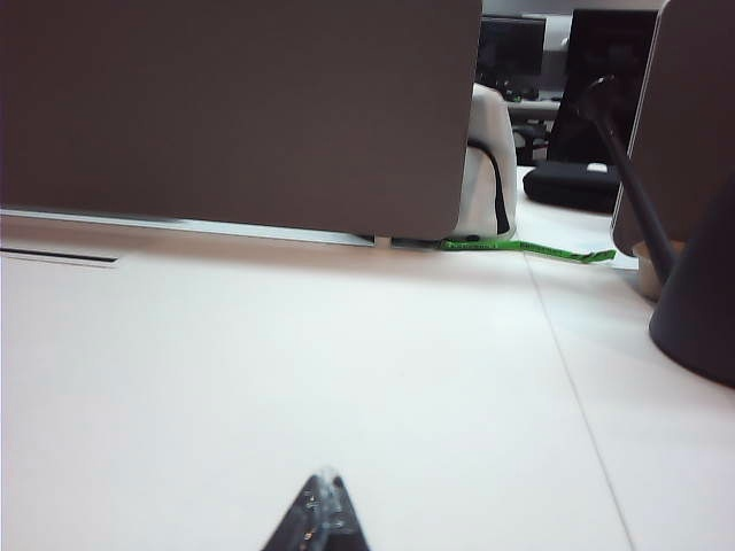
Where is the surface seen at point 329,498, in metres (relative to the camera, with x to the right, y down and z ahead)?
(-0.027, 0.137, 0.320)

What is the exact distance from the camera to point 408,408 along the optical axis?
0.404 meters

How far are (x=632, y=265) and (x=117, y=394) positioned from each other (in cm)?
63.2

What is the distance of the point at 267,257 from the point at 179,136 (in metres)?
0.203

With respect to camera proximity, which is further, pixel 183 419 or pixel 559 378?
pixel 559 378

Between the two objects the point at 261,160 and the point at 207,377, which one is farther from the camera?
the point at 261,160

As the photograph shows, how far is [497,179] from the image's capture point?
29.18 inches

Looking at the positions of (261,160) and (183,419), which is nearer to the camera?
(183,419)

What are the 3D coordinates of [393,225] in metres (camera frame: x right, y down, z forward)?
(0.026, -0.066, 0.714)

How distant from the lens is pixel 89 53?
67.5 cm

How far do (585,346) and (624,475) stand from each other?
0.172 meters

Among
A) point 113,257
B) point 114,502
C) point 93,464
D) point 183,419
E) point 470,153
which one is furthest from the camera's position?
point 470,153

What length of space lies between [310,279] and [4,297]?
32.5cm

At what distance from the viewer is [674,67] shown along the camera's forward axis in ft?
1.947

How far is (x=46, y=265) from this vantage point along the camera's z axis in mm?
641

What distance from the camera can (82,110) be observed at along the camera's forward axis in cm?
70.7

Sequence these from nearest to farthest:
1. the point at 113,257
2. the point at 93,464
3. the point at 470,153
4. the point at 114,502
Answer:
the point at 114,502
the point at 93,464
the point at 113,257
the point at 470,153

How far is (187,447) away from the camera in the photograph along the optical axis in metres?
0.356

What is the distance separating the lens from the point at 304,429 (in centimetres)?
37.6

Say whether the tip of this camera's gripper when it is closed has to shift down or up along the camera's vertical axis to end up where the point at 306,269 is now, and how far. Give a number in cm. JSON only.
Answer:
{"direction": "up", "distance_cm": 4.3}

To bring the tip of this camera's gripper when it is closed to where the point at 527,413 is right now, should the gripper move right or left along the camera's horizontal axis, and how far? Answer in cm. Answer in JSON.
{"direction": "right", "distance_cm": 12.7}

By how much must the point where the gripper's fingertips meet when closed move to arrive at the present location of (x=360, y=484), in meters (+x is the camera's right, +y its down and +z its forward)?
(0.000, 0.096, 0.234)

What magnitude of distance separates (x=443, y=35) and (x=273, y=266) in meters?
0.344

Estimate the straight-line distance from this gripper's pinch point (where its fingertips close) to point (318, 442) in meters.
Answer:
0.282

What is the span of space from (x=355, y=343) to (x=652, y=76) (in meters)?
0.460

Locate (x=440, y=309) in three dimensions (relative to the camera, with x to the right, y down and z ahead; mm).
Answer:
(72, 38, 564)

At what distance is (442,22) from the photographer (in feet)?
1.983
